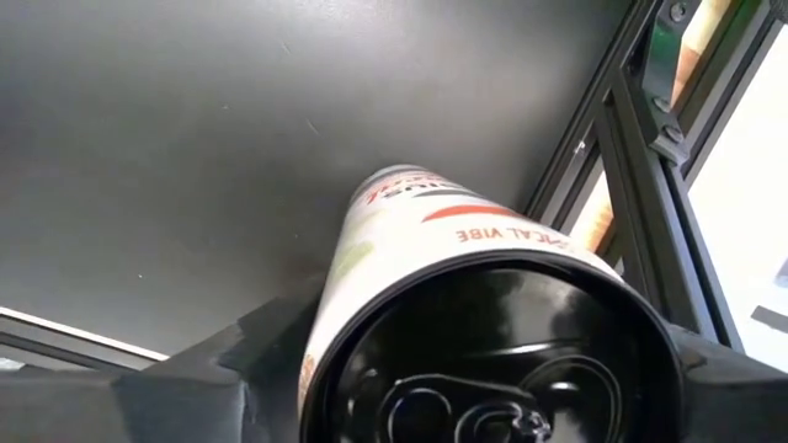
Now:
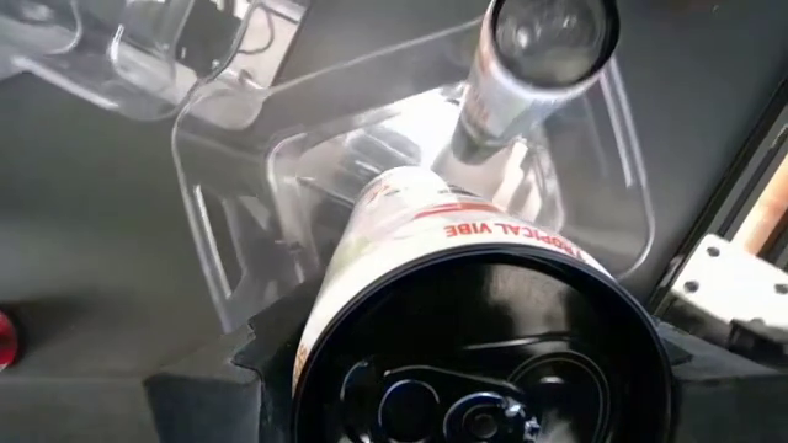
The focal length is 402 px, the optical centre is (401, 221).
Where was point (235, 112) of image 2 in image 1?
out of view
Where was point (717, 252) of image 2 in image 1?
out of view
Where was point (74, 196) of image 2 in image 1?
out of view
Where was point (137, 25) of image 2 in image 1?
out of view
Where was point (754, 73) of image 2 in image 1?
out of view
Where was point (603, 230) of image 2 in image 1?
out of view
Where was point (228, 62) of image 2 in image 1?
out of view
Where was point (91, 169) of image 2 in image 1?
out of view
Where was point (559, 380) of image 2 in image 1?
on the gripper
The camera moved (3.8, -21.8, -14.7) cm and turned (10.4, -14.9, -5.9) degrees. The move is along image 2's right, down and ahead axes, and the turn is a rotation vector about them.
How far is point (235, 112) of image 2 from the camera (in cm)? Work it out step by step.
Match in image 1: out of view, so can't triangulate
Estimated depth: about 34.3 cm
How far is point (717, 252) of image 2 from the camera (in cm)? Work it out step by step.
Match in image 1: out of view, so can't triangulate
Estimated depth: about 29.7 cm
